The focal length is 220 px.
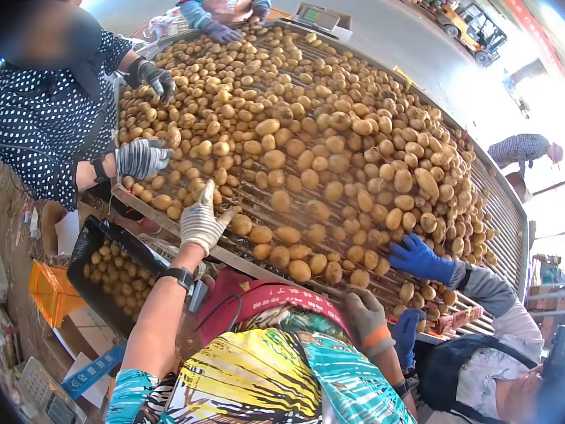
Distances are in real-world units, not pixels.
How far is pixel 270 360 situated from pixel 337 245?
396mm

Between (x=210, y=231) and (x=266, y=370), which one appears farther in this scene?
(x=210, y=231)

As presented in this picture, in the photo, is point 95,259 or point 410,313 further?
point 95,259

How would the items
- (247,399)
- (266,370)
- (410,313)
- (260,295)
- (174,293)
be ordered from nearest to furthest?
1. (247,399)
2. (266,370)
3. (174,293)
4. (260,295)
5. (410,313)

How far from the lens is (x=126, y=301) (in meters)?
0.569

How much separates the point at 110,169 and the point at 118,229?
40.0cm

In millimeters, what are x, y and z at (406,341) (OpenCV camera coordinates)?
(309, 318, 405)

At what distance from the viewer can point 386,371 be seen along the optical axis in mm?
292

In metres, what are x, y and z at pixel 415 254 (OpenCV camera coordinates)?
(0.340, 0.105, 0.473)

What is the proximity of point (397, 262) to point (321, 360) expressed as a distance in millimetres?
391

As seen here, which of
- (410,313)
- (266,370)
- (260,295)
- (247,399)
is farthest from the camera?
(410,313)

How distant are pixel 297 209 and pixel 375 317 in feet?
1.072

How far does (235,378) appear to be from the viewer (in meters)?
0.164

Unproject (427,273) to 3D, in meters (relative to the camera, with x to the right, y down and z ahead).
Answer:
(0.382, 0.157, 0.461)

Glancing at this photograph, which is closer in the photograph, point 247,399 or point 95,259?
point 247,399

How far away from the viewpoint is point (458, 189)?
528 millimetres

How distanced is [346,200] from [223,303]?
0.413 m

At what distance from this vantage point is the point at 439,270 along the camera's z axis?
438 mm

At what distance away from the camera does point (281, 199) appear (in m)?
0.536

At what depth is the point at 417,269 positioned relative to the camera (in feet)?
1.559

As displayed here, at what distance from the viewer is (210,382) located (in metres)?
0.157

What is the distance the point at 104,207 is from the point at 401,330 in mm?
1654

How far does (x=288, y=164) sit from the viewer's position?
1.947 ft
